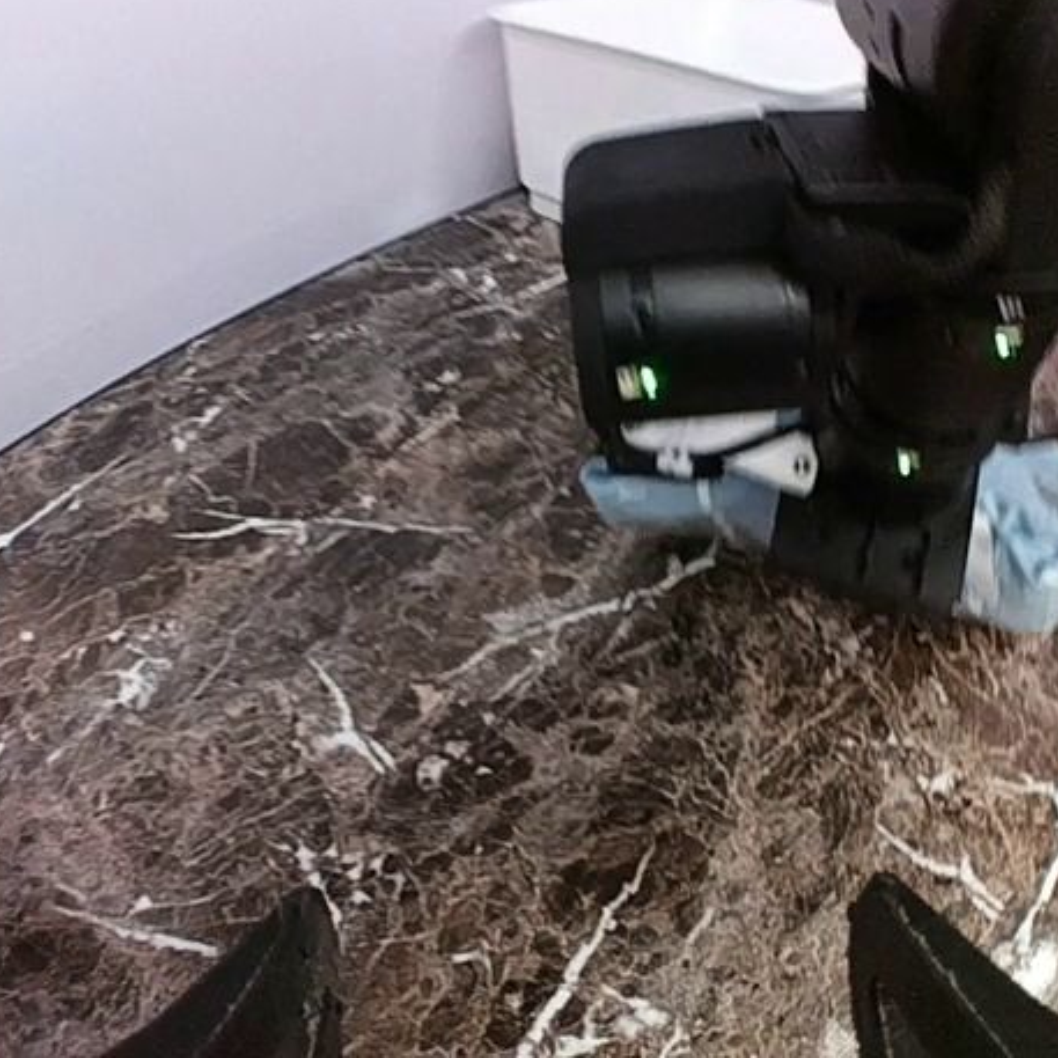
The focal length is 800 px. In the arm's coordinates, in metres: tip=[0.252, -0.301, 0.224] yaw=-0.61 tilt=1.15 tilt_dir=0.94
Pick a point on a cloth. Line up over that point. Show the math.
Cloth: at (1031, 508)
Spot straight below the gripper: (576, 1036)
Offset right in the image ≈ 0.168 m
Offset up in the image ≈ 0.151 m
Image right, in the arm's axes = (cos(yaw), sin(yaw)) = (cos(-0.61), sin(-0.61)) = (0.820, -0.573)
Image up, in the arm's axes = (-sin(yaw), cos(yaw)) = (0.573, 0.820)
Move = offset right × image right + offset up × image up = 0.168 × (0.820, -0.573) + 0.151 × (0.573, 0.820) = (0.224, 0.028) m
New position = tip + move = (0.252, -0.301) + (0.224, 0.028) = (0.476, -0.273) m
Length of the move = √(0.224² + 0.028²) = 0.226 m
Lined up before the move (within 0.02 m)? 0.226 ≥ 0.02, so no
